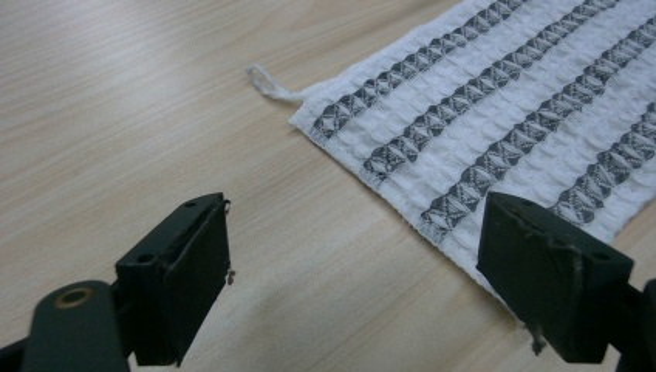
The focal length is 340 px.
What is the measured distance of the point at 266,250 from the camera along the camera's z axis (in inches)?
4.94

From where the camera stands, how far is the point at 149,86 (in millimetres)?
176

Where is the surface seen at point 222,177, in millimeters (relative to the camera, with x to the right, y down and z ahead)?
(-45, -3, 144)

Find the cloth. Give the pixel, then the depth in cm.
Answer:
(495, 117), 15.4 cm

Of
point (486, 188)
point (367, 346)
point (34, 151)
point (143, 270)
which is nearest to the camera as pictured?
point (143, 270)

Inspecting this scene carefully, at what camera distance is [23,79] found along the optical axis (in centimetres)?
18.3

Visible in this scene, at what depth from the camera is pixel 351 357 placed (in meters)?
0.11

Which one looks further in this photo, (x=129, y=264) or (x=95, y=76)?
(x=95, y=76)

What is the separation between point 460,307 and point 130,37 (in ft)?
0.73

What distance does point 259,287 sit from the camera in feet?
0.39

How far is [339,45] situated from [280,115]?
5.8cm

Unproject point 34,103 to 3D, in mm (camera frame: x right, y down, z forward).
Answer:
(-152, -43, 173)

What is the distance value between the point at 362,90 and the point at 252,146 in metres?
0.06

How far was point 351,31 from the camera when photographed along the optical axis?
7.50 inches

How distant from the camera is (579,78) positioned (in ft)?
0.54

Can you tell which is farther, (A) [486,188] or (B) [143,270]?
(A) [486,188]

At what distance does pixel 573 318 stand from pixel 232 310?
96 millimetres

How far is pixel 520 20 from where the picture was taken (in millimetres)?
188
